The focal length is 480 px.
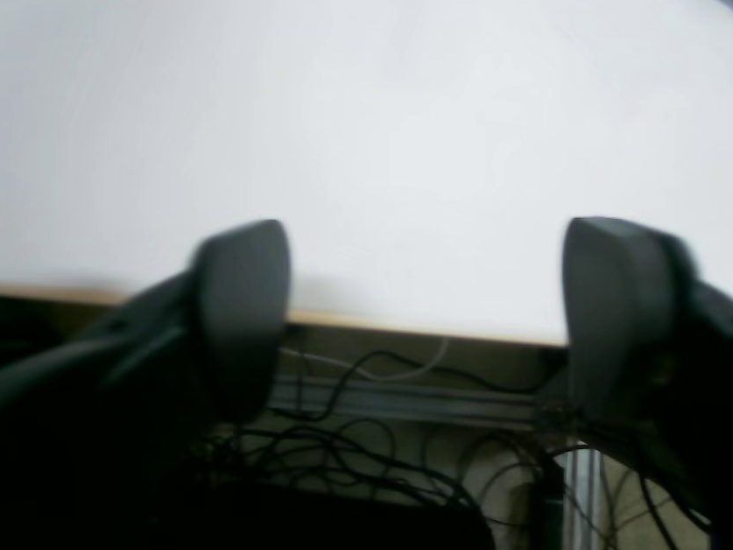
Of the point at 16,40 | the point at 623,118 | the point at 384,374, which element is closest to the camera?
the point at 623,118

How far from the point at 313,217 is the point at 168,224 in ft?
0.205

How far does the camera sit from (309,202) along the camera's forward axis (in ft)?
0.649

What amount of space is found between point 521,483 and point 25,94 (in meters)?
0.858

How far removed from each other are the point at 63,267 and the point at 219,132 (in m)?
0.086

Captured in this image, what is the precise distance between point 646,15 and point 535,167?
0.261 ft

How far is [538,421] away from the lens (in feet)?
2.619

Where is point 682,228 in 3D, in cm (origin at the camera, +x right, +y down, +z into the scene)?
(11.7, -1.7, 16.1)

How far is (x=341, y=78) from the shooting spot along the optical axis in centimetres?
20.5

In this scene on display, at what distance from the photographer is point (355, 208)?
193 millimetres

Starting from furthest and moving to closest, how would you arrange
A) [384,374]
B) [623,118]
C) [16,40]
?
[384,374], [16,40], [623,118]

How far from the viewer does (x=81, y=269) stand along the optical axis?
0.217 metres

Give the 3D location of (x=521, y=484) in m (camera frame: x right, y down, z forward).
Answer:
(0.279, 0.379, 0.822)

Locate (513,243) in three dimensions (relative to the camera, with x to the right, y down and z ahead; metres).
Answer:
(0.056, -0.012, 0.175)

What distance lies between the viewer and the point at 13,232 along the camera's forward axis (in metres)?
0.226

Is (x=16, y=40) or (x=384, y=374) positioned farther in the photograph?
(x=384, y=374)

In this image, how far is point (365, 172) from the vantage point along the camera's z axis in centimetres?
19.5

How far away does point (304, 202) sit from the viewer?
0.650 ft

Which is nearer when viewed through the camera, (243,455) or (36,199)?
(36,199)

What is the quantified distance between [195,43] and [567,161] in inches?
6.71

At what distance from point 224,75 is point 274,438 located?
33.03 inches

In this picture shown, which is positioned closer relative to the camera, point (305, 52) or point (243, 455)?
point (305, 52)

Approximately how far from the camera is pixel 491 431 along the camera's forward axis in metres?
0.849
